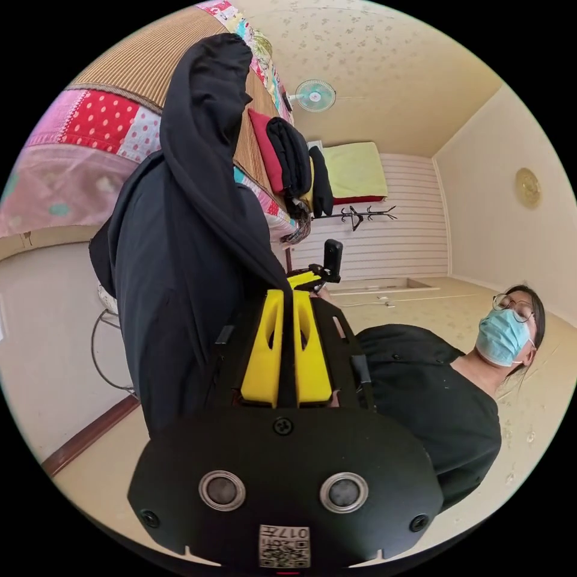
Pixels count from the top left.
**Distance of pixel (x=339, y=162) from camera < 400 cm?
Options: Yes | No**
Yes

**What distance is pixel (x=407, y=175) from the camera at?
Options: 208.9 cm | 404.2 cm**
208.9 cm

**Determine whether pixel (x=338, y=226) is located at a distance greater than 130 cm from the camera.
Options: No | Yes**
Yes

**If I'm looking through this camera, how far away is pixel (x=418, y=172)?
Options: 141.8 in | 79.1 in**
79.1 in

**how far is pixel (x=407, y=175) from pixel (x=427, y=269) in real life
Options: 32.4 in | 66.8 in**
66.8 in

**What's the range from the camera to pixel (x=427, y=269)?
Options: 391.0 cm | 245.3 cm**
245.3 cm

